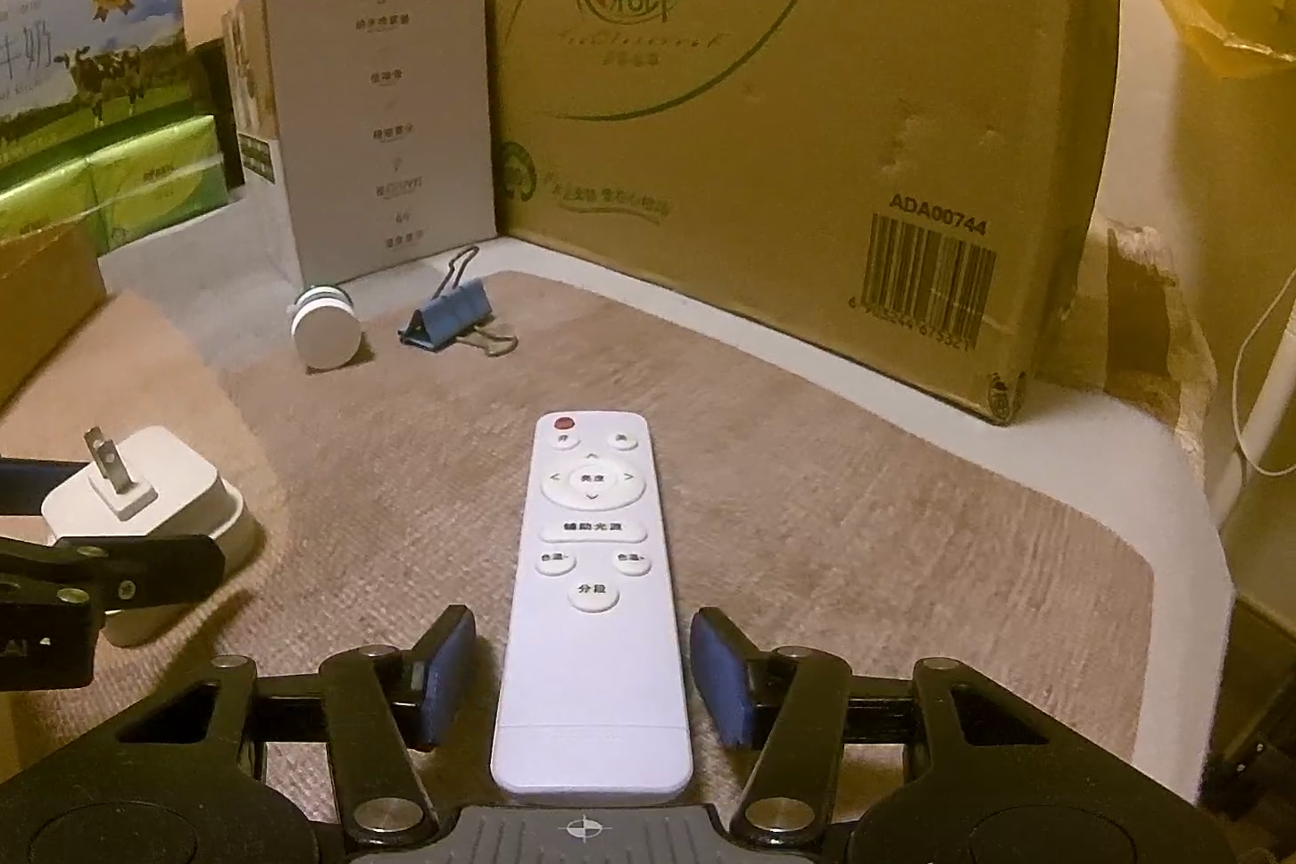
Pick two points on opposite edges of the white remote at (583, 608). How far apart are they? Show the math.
Physical size ~ 3.4 cm
Endpoints: (511, 608), (674, 608)
Size in the image = 674 - 511 = 163 px
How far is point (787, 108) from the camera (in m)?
0.237
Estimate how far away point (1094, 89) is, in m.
0.161
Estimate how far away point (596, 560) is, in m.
0.150
